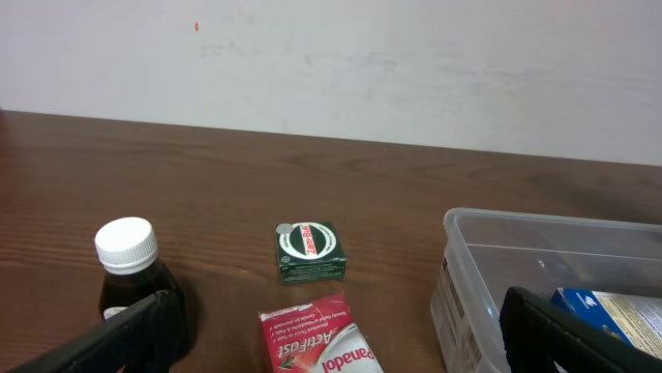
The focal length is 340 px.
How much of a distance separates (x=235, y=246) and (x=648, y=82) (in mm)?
717

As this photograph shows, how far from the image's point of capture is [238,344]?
0.863 ft

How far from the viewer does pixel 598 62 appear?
0.550 metres

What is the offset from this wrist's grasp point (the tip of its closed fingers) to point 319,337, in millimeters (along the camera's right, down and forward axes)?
(-9, 71, 139)

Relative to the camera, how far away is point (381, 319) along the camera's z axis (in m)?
0.295

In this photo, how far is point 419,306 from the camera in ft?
1.023

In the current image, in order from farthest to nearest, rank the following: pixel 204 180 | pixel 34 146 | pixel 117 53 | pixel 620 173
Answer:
pixel 620 173 → pixel 117 53 → pixel 34 146 → pixel 204 180

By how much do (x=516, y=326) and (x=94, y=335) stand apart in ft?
0.321

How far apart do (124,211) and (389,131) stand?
0.431m

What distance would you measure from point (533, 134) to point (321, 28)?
426 mm

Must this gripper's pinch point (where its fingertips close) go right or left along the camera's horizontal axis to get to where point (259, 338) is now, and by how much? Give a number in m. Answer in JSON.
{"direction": "left", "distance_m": 0.059}

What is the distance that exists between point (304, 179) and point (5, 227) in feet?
1.099

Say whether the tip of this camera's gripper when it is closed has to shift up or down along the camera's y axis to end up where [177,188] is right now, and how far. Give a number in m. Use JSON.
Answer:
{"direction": "up", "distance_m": 0.032}

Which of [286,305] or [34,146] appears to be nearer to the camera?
[286,305]

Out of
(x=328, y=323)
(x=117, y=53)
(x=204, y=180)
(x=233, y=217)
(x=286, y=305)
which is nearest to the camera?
(x=328, y=323)

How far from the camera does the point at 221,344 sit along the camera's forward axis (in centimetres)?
26.2

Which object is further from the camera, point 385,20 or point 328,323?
point 385,20

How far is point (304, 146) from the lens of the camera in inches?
22.73

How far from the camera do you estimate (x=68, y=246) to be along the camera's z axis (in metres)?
0.333

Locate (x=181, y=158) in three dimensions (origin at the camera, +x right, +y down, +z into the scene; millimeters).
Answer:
(-229, -44, 505)

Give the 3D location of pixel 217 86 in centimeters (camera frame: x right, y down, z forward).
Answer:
(-19.6, -17.0, 56.7)

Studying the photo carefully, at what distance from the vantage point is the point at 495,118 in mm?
599

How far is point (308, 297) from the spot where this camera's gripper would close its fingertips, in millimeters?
224

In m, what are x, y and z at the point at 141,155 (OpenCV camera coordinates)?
(-0.288, -0.046, 0.500)

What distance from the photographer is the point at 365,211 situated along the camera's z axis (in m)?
0.432

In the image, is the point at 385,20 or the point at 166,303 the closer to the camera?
the point at 166,303

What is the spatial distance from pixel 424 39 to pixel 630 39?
0.330 metres
